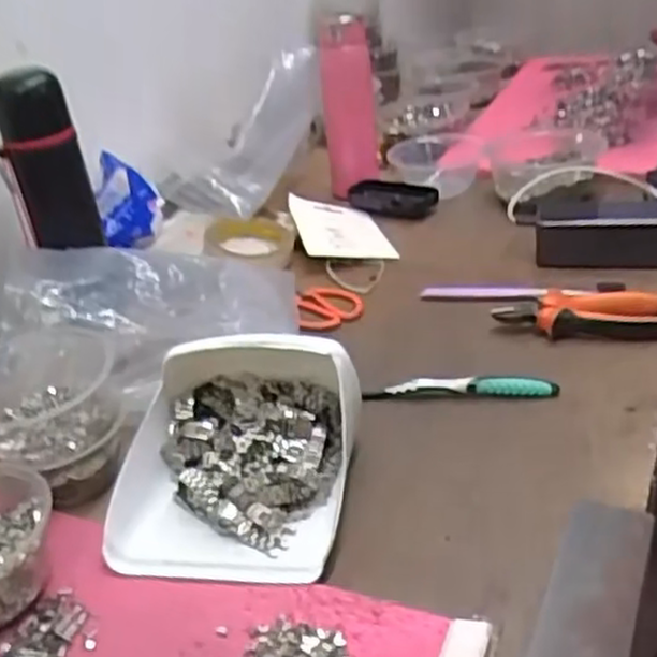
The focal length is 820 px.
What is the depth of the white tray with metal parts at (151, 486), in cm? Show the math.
Opposite edges: (125, 458), (351, 458)
Physical size ≈ 15.3 cm
Size in the image = 351 − 125 = 226 px
Depth = focal length × physical size / size in the image = 820 × 15.3 / 226 = 55.5 cm
